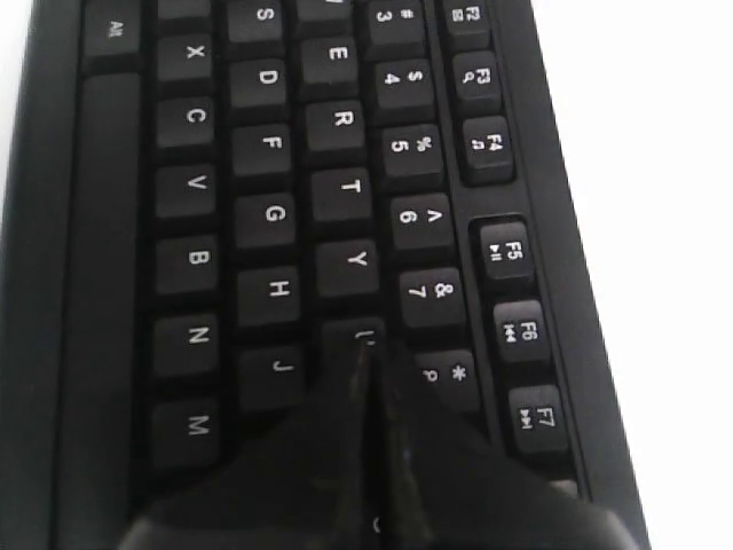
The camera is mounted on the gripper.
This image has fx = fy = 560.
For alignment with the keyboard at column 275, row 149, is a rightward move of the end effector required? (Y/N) N.
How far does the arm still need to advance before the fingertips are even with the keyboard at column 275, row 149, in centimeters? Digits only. 4.3
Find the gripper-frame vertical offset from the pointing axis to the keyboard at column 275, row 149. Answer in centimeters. up by 4.8
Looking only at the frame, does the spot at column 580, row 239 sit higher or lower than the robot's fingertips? Higher.
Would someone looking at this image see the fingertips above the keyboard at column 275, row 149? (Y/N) N.
